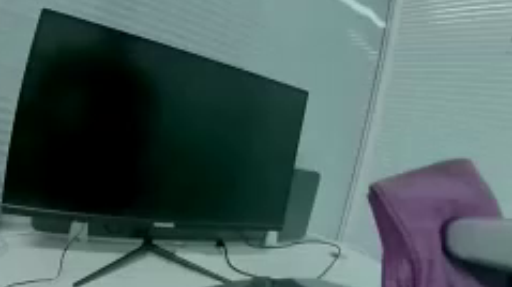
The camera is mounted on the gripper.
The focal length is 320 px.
| Euclidean the monitor at (x=157, y=123)–the cloth at (x=429, y=225) | 54.5cm. |
| true width of the monitor at (x=157, y=123) | 38.5cm. |
| shallower of the monitor at (x=157, y=123) and the cloth at (x=429, y=225) | The cloth. |
